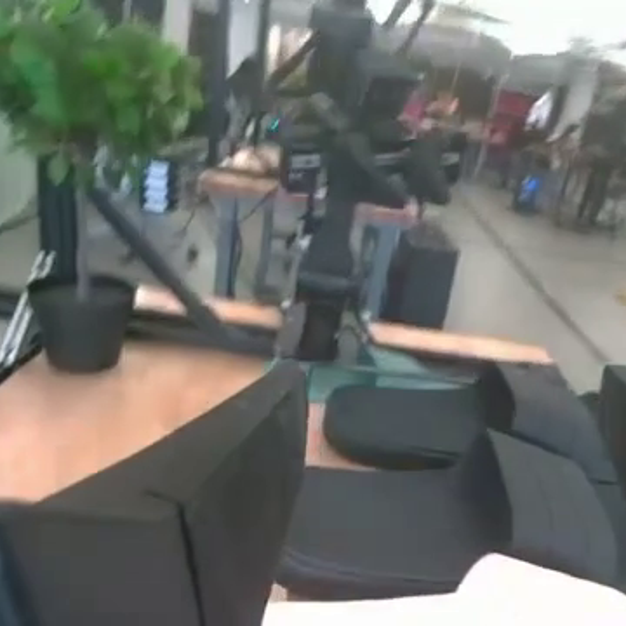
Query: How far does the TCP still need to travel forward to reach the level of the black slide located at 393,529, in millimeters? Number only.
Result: 158
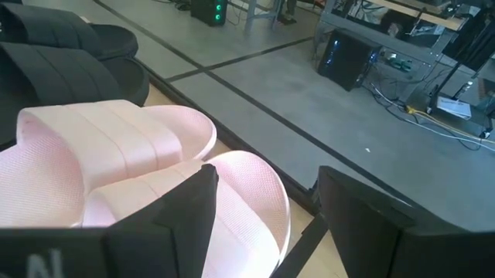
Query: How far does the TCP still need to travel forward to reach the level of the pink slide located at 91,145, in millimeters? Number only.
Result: 48
